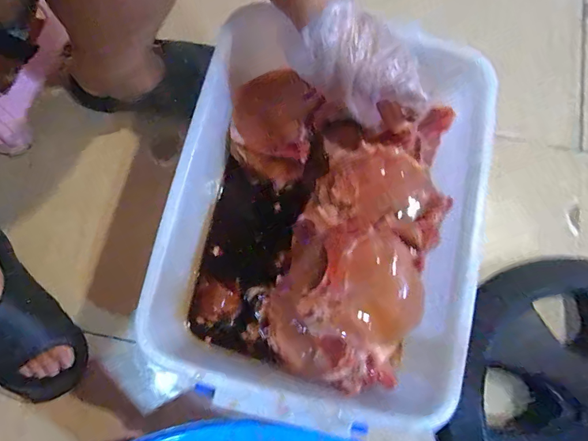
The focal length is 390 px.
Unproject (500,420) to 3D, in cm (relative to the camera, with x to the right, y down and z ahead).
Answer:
(26.3, 25.9, 52.2)

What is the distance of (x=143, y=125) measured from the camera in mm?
563

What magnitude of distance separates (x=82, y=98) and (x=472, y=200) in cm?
52.7

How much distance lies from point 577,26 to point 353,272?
604mm

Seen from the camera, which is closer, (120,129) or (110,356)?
(110,356)

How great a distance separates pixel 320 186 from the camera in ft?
1.490

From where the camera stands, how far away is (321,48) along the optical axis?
14.73 inches

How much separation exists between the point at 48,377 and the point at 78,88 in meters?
0.396

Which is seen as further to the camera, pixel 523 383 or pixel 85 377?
pixel 523 383

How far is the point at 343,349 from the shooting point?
1.215 feet

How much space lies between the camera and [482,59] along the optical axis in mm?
434

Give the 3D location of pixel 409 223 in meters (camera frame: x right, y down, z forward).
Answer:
(0.116, 0.004, 0.417)

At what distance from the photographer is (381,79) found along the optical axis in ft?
1.301

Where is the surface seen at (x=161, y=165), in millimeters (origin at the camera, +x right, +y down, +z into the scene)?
(-196, -80, 564)

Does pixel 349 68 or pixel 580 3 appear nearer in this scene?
pixel 349 68

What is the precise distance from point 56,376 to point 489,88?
0.591 meters

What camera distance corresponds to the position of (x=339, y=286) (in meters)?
0.381

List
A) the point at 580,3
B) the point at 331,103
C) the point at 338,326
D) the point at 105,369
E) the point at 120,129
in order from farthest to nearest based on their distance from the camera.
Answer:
1. the point at 580,3
2. the point at 120,129
3. the point at 105,369
4. the point at 331,103
5. the point at 338,326

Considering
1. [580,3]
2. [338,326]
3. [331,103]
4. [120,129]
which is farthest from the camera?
[580,3]

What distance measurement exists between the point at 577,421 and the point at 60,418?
0.628 metres

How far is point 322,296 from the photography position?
1.245 feet

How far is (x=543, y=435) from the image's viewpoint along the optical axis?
1.663 ft

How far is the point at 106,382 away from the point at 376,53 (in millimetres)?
492
